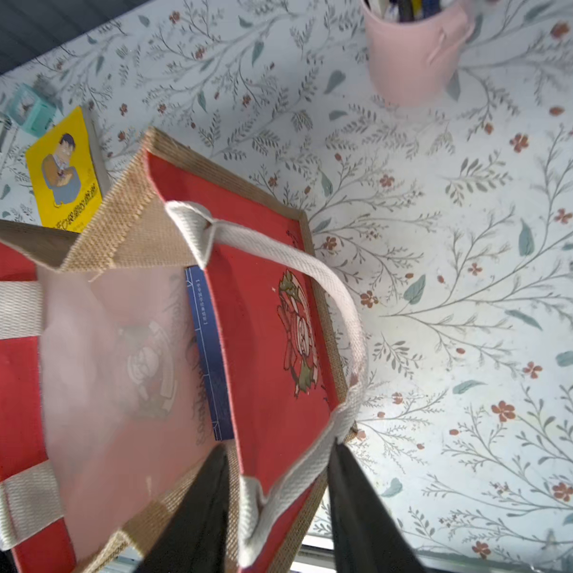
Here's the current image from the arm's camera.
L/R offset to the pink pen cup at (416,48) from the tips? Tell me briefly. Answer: About 11.0 centimetres to the right, I think.
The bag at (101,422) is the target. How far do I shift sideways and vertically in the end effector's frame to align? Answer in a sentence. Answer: Move 15.8 centimetres to the left and 13.6 centimetres down.
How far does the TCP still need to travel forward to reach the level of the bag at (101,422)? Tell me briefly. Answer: Estimated 13.2 centimetres.
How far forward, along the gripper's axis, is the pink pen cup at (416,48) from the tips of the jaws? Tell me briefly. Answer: Approx. 26.6 centimetres.
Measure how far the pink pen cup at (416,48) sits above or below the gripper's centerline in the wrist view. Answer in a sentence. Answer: I'd say 13.1 centimetres up.
